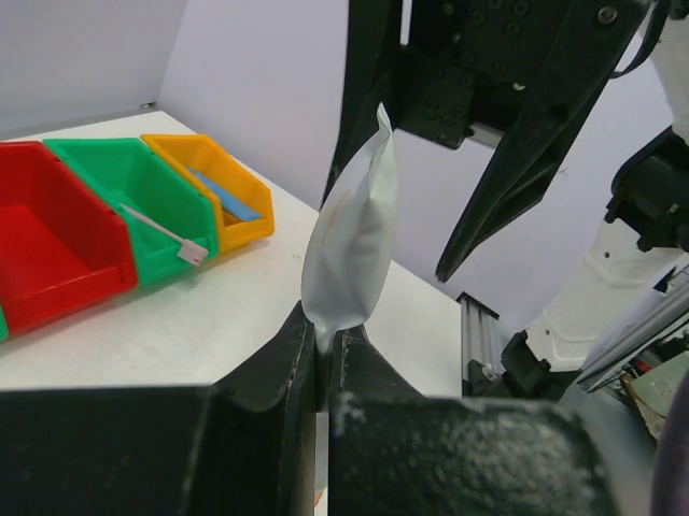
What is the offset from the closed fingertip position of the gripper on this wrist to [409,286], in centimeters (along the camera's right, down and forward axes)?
(13.1, 2.7, 64.5)

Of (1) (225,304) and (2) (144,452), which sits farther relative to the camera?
(1) (225,304)

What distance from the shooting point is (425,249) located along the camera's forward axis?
0.846 metres

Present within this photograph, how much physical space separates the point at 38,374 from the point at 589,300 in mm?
544

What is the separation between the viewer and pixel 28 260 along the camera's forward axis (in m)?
0.411

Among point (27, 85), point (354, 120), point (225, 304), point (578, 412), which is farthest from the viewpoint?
point (578, 412)

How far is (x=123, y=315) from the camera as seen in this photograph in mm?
426

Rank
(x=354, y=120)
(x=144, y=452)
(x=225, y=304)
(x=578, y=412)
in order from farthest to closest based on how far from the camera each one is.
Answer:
(x=578, y=412) > (x=225, y=304) > (x=354, y=120) > (x=144, y=452)

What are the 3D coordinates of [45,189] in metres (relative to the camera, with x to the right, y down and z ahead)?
(-0.308, -0.076, 0.434)

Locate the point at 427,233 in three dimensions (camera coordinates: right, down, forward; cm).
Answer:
(16.8, -5.7, 83.0)

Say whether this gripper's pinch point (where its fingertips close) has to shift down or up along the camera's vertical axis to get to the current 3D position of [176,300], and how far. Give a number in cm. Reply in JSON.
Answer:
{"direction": "down", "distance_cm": 2.5}

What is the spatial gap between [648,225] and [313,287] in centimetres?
42.7

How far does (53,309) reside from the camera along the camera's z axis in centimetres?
35.7

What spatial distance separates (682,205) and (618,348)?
1.660 feet

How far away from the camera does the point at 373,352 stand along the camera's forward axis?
0.097m

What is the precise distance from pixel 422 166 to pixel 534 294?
0.341m

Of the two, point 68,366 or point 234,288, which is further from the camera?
point 234,288

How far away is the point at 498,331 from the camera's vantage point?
0.842m

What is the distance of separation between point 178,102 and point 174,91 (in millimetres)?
20

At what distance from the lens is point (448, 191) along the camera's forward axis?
78.8cm

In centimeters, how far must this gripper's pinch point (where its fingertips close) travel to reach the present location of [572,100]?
11.9

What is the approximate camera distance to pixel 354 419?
0.032 m

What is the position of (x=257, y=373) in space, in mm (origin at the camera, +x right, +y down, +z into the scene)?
(-17, 22, 83)

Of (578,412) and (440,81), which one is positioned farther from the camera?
(578,412)

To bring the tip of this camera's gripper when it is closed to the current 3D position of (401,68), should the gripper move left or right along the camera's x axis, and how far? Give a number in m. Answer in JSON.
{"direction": "right", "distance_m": 0.034}

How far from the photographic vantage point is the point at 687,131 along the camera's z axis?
1.201 feet

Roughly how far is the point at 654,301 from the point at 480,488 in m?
0.889
